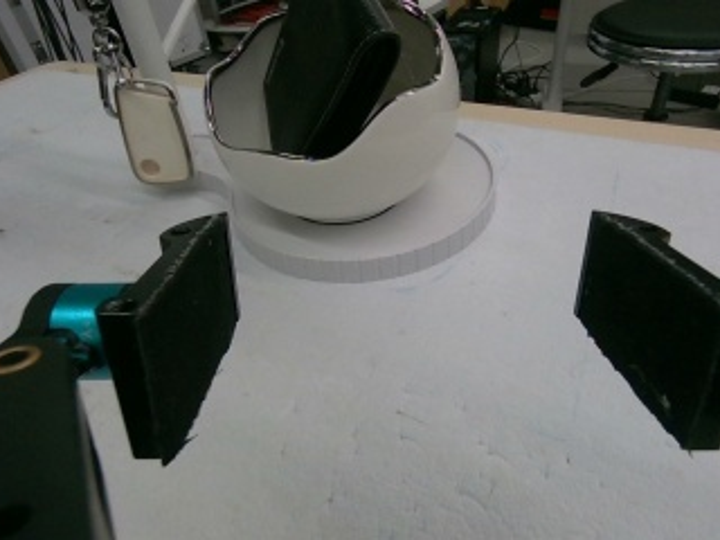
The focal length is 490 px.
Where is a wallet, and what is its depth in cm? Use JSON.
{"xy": [334, 59], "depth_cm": 20.1}
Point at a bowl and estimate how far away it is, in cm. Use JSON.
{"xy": [340, 187], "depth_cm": 22.7}
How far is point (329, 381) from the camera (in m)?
0.21
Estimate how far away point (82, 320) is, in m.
0.08
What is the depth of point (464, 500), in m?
0.16
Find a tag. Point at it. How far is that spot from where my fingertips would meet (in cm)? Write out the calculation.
Where the fingertips would meet: pixel (406, 307), depth ≈ 11.2 cm
Tag: pixel (149, 113), depth ≈ 30.2 cm
Ahead = object depth - fingertip depth = 30.2 - 11.2 = 19.0 cm
Right of the fingertips ≈ -14.4 cm
Down from the fingertips ≈ -10.6 cm
Total distance = √(ahead² + right² + down²) = √(19.0² + (-14.4)² + (-10.6)²) = 26.1 cm
